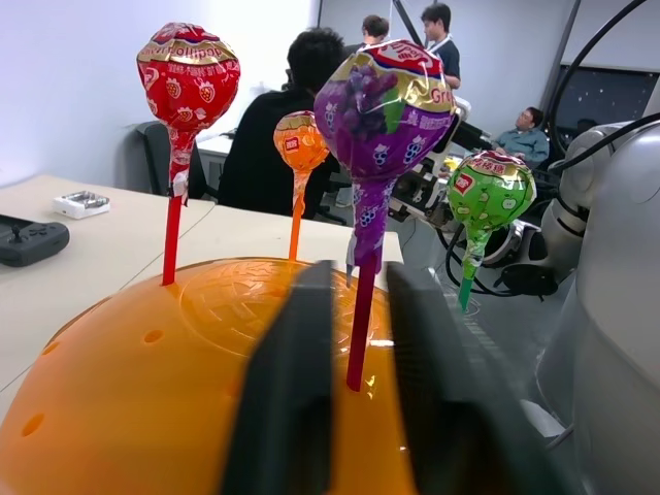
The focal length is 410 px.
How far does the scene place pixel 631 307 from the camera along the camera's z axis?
1.058ft

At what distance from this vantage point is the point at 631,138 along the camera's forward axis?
0.36 m

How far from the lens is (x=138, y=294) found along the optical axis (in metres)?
0.17

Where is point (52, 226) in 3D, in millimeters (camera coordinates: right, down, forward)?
(-406, -39, 595)

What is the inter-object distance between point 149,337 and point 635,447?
38.0 cm

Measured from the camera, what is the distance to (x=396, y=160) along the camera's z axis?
0.10m

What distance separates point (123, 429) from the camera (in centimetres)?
11.5

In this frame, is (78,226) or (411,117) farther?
(78,226)

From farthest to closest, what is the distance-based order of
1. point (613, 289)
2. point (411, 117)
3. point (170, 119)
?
1. point (613, 289)
2. point (170, 119)
3. point (411, 117)

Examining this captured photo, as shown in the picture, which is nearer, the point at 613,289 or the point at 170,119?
the point at 170,119

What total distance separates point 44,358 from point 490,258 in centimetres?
45.6

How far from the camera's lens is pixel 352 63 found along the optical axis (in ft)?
0.34

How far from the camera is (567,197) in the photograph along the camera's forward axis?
0.42 metres

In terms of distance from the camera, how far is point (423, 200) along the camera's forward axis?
472 millimetres

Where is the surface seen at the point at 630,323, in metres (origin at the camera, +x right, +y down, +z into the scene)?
(0.246, 0.057, 0.322)

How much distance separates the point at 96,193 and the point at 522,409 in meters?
0.97

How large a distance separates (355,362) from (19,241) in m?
0.61

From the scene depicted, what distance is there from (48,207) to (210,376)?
0.80 m

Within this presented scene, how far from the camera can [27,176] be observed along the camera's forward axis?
87.1 centimetres

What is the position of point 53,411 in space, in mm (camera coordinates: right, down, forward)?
(-86, 50, 126)

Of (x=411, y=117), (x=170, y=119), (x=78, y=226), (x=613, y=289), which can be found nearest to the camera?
(x=411, y=117)

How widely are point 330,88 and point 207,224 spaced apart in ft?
2.35
